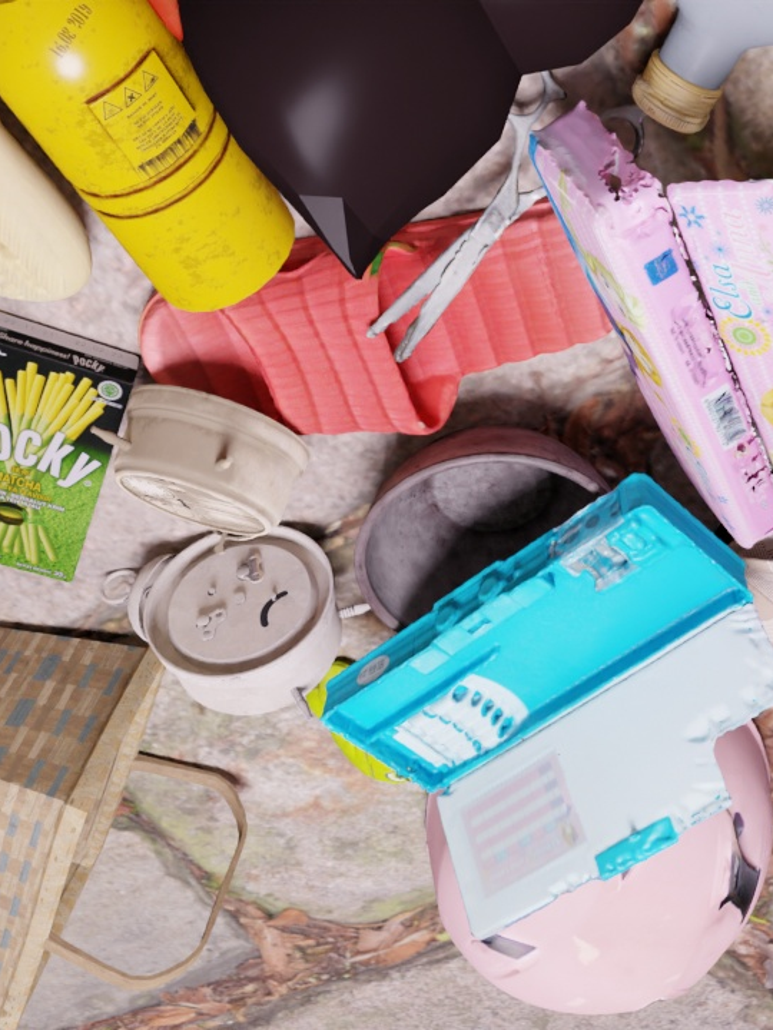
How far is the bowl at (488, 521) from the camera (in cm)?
69.9
